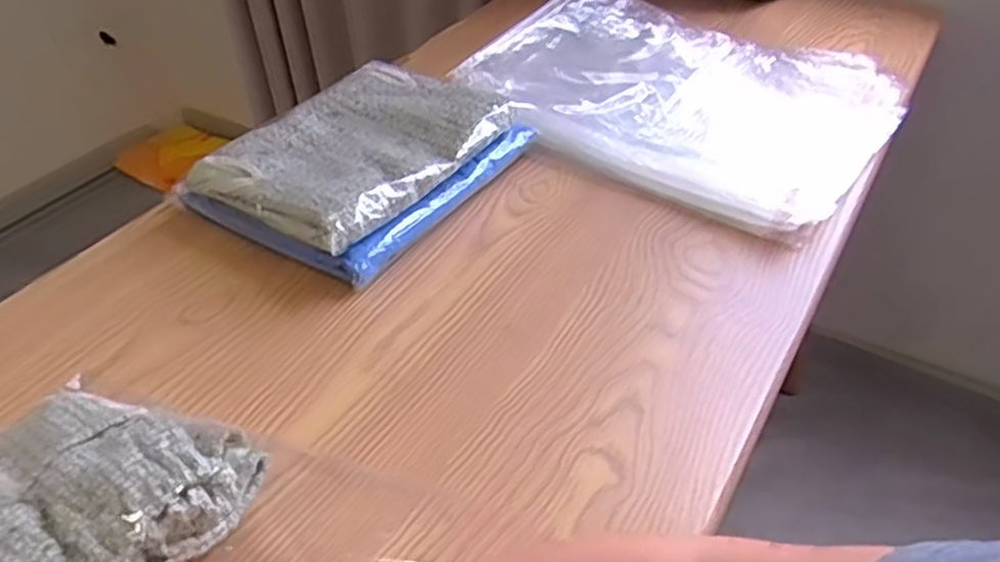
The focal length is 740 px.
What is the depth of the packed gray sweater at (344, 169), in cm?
71.0
